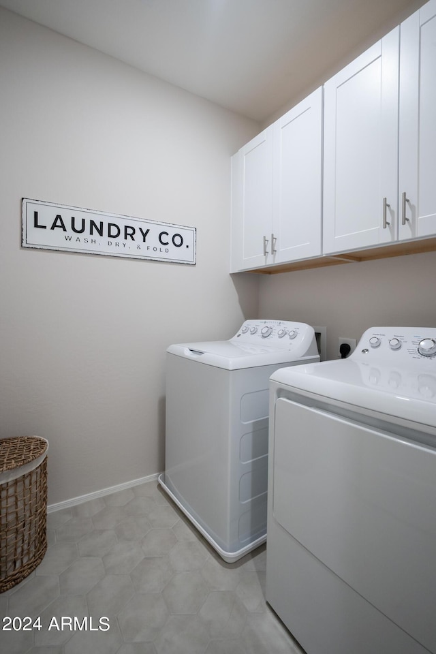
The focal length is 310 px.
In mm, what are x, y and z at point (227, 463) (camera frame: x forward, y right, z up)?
(1336, 40, -594)

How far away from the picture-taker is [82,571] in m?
1.31

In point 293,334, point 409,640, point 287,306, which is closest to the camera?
point 409,640

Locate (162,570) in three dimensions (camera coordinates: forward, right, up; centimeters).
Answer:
(131, -24, -104)

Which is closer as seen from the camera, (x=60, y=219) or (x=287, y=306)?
(x=60, y=219)

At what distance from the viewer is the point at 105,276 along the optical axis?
180cm

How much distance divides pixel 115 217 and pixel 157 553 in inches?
69.0

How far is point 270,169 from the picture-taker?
184 centimetres

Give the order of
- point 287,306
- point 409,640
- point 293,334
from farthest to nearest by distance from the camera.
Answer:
point 287,306
point 293,334
point 409,640

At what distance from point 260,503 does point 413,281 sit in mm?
1272

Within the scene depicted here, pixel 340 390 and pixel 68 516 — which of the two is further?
pixel 68 516

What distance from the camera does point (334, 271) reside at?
183 centimetres

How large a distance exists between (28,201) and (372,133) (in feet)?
5.38

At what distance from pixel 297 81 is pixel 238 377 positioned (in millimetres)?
1904

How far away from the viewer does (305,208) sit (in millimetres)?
1612

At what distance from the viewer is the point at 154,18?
1506mm

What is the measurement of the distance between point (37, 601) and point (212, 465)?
82cm

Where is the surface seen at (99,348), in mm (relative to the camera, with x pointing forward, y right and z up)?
(1796, -695, -125)

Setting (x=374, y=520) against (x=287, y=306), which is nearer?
(x=374, y=520)

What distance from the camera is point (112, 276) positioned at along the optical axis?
1815 mm

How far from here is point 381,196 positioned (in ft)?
4.13

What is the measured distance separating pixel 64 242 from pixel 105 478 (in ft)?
4.55

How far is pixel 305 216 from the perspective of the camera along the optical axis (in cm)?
161
